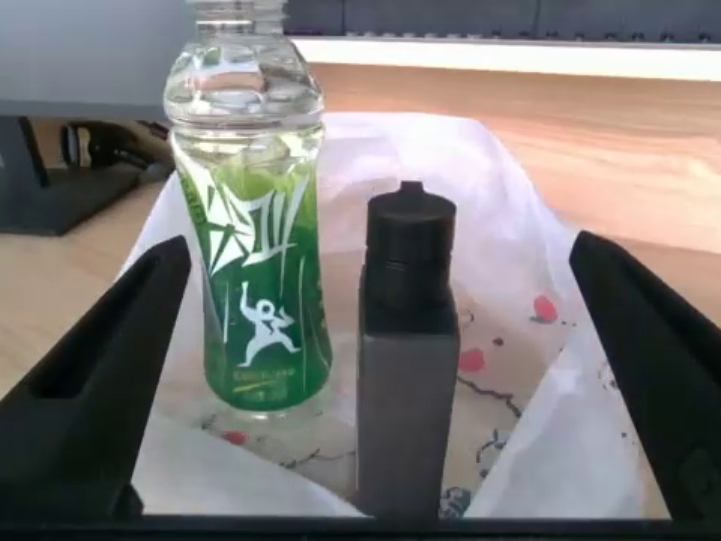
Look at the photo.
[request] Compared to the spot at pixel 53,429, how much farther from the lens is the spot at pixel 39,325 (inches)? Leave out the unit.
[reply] 11.6
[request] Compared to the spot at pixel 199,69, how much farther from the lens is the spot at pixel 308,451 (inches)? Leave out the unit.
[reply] 3.2
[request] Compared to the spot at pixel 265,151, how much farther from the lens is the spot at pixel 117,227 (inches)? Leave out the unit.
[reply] 14.5
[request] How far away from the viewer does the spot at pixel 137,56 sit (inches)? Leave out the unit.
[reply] 19.0
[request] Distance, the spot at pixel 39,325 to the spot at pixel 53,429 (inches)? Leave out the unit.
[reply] 14.0
